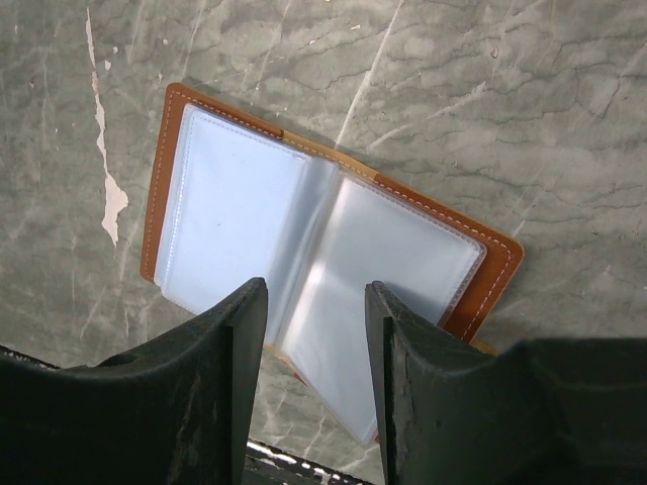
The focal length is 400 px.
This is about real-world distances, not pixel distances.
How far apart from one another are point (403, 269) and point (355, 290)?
2.3cm

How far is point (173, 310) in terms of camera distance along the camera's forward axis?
217 mm

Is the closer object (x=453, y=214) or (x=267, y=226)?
(x=453, y=214)

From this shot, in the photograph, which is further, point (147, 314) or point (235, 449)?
point (147, 314)

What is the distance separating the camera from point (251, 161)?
0.536 ft

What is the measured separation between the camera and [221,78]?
0.548ft

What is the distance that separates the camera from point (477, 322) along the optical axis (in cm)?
15.4

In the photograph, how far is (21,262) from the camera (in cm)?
25.1

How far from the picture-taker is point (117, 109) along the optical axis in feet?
0.624

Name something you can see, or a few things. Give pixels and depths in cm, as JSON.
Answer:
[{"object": "desk", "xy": [505, 101], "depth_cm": 13.4}, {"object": "card holder", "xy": [233, 212], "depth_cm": 17.3}]

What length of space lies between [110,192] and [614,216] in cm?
22.5

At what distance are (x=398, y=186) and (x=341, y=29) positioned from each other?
6.1cm

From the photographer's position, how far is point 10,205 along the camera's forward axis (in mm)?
239

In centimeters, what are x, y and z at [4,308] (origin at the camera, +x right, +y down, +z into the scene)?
(-22.7, 4.8, 27.3)

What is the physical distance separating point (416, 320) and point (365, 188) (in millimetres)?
67

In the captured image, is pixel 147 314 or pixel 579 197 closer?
pixel 579 197

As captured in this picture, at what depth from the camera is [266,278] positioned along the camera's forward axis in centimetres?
17.6

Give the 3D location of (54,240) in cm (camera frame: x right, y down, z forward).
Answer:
(-16.5, 0.1, 23.4)
